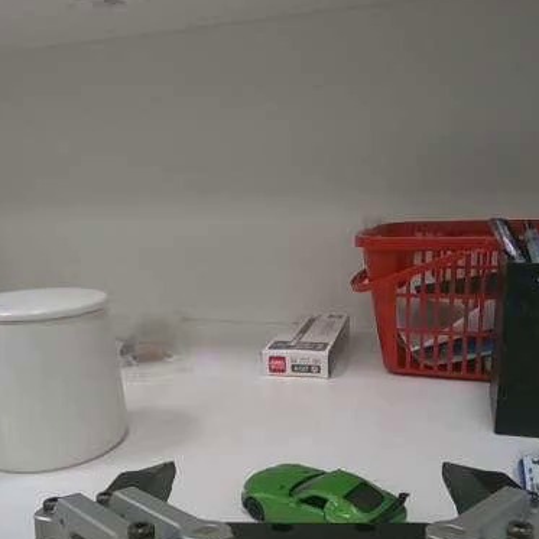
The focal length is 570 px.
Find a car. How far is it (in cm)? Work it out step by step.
Pixel: (321, 494)
Edge pixels: (242, 494), (392, 494)
Apparent size = 392 - 242 = 150 px
Physical size ~ 7.1 cm
Distance = focal length * physical size / apparent size = 570 * 7.1 / 150 = 27.0 cm
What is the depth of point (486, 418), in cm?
38.4
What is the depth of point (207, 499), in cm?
29.6
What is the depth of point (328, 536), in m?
0.133
